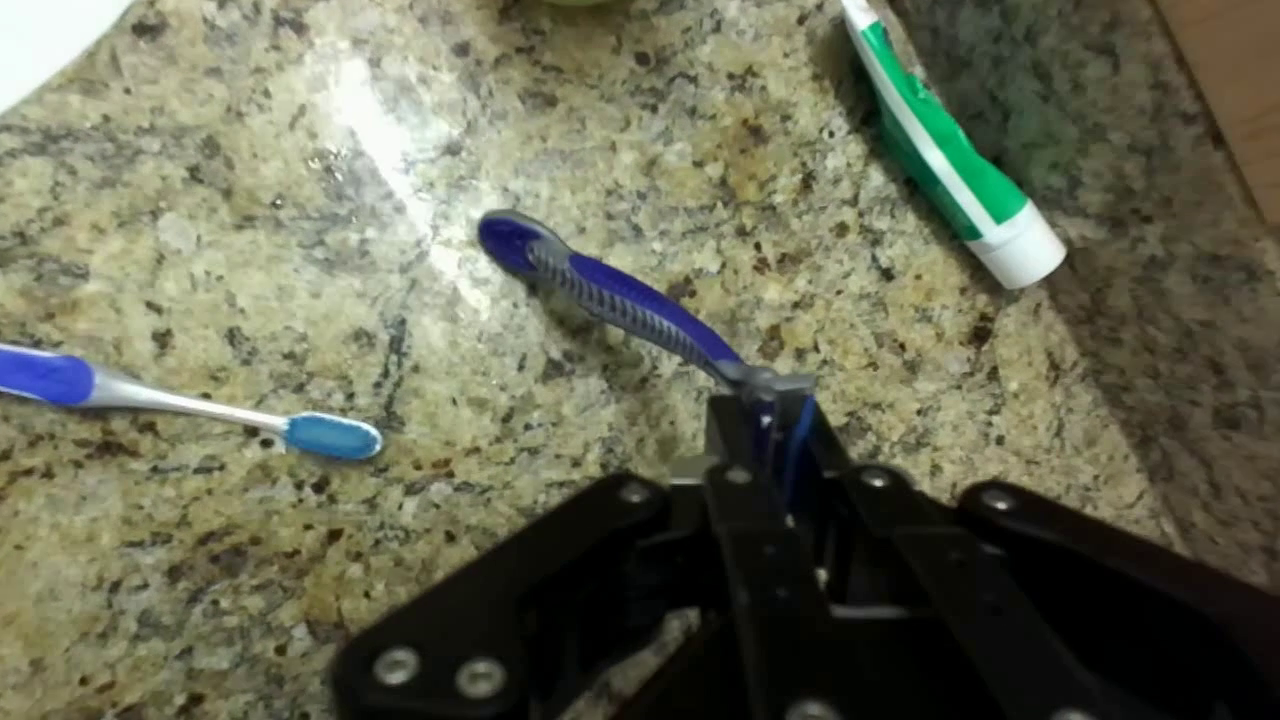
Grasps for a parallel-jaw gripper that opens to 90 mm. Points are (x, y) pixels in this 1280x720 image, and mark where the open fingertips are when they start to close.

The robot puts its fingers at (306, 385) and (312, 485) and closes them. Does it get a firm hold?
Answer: Yes

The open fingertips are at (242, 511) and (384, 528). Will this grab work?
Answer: No

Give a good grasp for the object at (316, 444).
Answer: [[317, 487], [352, 380]]

